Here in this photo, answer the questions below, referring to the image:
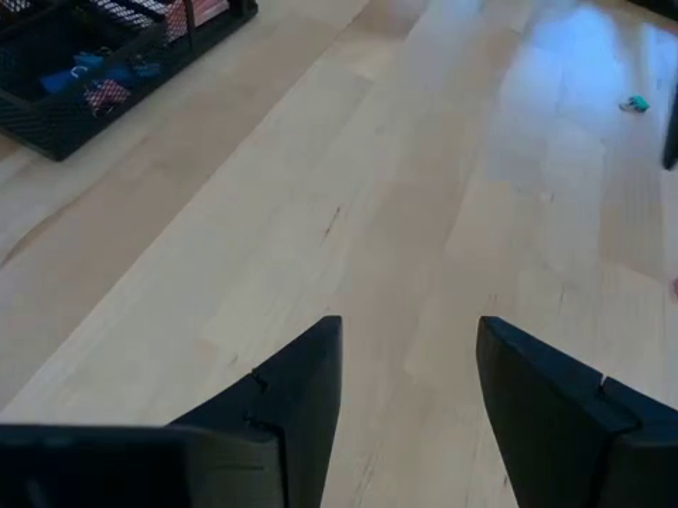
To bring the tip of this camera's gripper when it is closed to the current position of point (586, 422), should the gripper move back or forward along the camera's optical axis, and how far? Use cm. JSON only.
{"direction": "back", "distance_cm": 5.1}

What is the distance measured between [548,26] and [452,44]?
14.3cm

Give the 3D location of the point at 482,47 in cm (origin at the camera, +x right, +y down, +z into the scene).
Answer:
(13.2, -19.0, 41.6)

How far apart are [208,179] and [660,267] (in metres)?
0.299

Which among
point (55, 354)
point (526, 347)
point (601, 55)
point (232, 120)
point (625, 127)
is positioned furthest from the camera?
point (601, 55)

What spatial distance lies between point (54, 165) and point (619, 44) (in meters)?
0.542

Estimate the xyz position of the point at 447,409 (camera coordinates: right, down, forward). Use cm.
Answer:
(5.2, 7.4, 21.5)

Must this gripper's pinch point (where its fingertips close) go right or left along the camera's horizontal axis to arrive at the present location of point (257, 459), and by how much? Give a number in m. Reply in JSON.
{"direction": "left", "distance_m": 0.023}

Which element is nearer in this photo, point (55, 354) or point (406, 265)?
point (55, 354)

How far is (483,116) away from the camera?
1.165ft

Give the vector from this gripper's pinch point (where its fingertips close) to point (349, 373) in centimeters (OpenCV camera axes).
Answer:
(-0.9, 3.6, 10.7)

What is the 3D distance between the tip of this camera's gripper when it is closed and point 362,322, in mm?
124

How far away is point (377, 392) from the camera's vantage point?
0.698 feet

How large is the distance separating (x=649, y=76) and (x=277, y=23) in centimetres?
37.5

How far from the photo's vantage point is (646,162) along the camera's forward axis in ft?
1.199

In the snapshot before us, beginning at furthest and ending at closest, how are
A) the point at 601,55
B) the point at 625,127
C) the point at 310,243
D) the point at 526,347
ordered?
the point at 601,55 → the point at 625,127 → the point at 310,243 → the point at 526,347

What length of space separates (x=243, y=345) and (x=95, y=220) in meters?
0.101

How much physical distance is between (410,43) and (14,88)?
0.291 m

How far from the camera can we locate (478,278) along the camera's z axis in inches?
10.36

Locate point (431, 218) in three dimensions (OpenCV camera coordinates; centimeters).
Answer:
(5.8, -2.2, 28.3)

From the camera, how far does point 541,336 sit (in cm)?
24.9

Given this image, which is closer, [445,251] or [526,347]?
[526,347]

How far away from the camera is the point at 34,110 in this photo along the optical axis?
0.756 feet

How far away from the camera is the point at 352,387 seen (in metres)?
0.212

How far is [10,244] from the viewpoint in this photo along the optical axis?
0.219 m

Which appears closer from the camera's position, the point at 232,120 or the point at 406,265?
the point at 406,265

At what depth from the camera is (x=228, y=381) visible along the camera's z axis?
20.3cm
